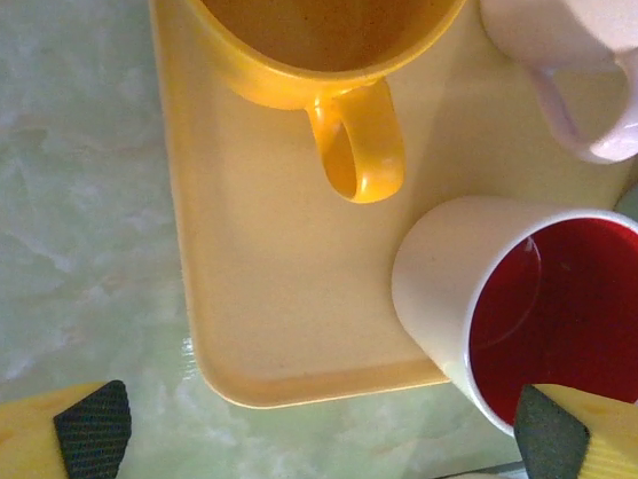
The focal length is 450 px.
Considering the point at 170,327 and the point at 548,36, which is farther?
the point at 170,327

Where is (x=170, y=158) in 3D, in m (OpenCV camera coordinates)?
(-0.064, -0.034, 0.191)

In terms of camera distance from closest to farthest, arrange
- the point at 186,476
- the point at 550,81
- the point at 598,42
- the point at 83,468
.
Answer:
the point at 83,468 < the point at 598,42 < the point at 550,81 < the point at 186,476

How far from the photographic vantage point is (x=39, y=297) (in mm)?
203

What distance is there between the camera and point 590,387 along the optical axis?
0.179m

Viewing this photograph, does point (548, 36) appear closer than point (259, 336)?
Yes

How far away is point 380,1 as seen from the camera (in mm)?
177

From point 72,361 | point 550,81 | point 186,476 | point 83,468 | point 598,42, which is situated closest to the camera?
point 83,468

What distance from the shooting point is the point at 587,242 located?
0.179m

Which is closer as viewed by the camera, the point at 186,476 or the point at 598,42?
the point at 598,42

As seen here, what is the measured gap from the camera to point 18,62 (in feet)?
0.603

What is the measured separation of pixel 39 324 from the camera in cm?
20.5

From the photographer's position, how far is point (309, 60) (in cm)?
19.6

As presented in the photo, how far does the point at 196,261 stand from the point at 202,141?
0.054 metres

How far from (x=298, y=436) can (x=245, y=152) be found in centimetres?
14.8

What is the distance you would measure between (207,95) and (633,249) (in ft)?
0.579

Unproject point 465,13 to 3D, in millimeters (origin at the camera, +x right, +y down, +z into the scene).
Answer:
(68, -105, 207)

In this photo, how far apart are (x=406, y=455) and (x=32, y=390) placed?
194 millimetres

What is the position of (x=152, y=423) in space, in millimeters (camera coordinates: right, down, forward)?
(-83, 92, 223)

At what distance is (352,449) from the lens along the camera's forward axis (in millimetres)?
244

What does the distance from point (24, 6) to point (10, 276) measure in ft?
0.377

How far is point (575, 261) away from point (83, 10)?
0.772 ft

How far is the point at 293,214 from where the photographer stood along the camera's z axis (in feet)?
0.692
